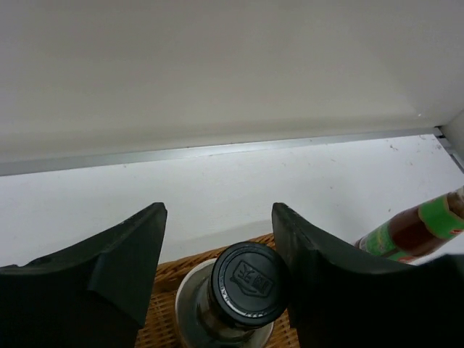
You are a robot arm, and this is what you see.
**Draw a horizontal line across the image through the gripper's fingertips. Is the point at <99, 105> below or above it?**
above

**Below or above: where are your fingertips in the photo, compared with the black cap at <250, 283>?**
above

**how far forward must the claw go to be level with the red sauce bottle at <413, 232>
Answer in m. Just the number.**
0.068

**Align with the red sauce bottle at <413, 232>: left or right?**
right

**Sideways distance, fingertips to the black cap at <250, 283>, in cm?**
right 1.4

